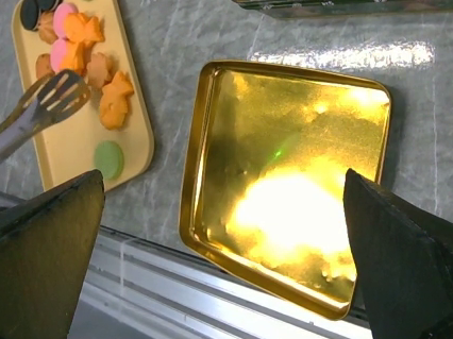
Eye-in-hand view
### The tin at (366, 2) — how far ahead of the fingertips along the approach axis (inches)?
5.6 inches

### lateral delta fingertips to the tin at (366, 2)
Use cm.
8.4 centimetres to the right

